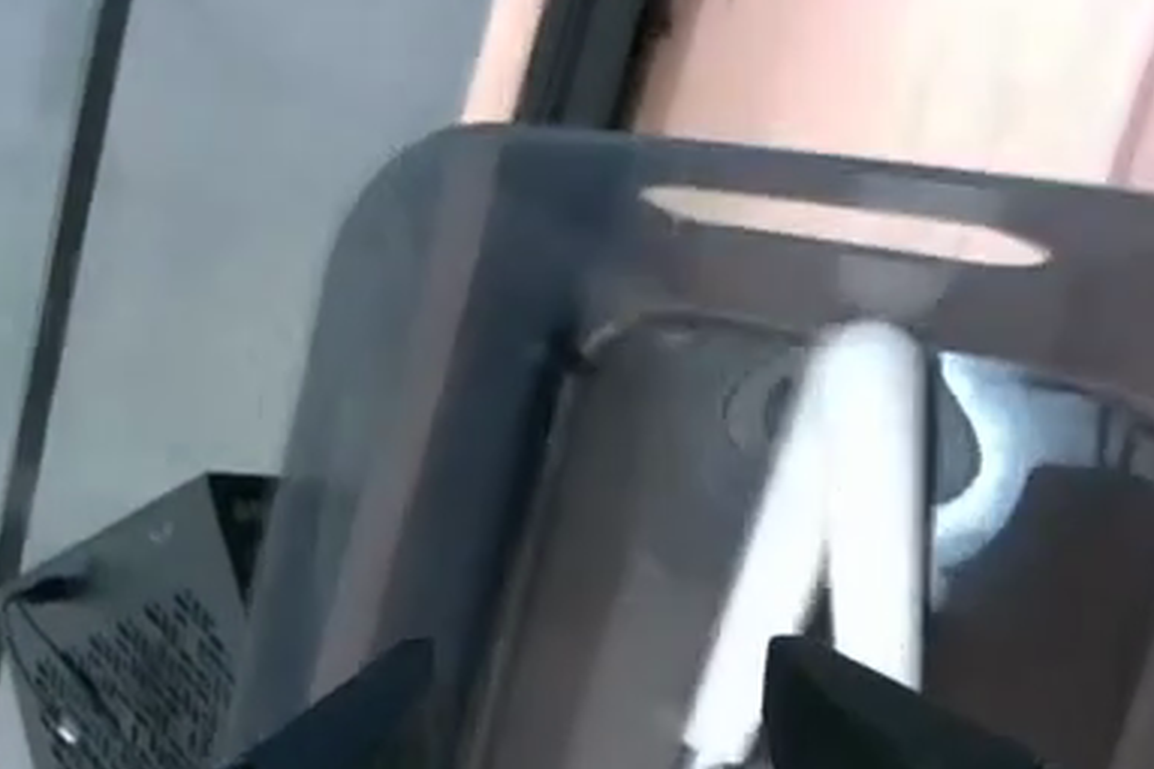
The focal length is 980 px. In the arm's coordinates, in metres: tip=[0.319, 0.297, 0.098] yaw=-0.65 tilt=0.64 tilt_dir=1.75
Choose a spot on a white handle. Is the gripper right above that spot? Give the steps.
White handle: at (842, 502)
Where the gripper would land: (798, 637)
Gap right in the picture: about 0.011 m
Gap up in the picture: about 0.025 m
Picture right, in the arm's axes = (cos(yaw), sin(yaw)) = (cos(-0.65), sin(-0.65)) = (0.796, -0.605)
Picture up, in the arm's axes = (-sin(yaw), cos(yaw)) = (0.605, 0.796)
Move = gap right * picture right + gap up * picture up = 0.011 * (0.796, -0.605) + 0.025 * (0.605, 0.796) = (0.024, 0.013) m
New position = tip + move = (0.319, 0.297) + (0.024, 0.013) = (0.343, 0.310) m
Distance to move = sqrt(0.024^2 + 0.013^2) = 0.027 m
Lined up (within 0.02 m)? 0.027 >= 0.02, so no
